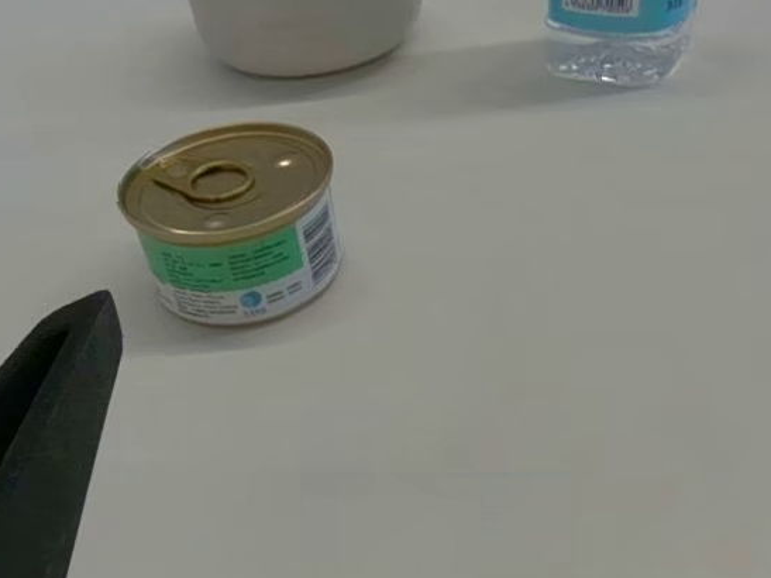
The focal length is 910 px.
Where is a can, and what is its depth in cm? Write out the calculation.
Position in the image: (224, 195)
Edges: (141, 244), (332, 206)
Apparent size = sqrt((332 - 141)^2 + (244 - 206)^2) = 195 px
Real size: about 5.9 cm
Depth = focal length * real size / apparent size = 910 * 5.9 / 195 = 27.5 cm
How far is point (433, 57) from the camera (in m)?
0.43
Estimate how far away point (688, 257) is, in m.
0.30
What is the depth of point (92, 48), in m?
0.48
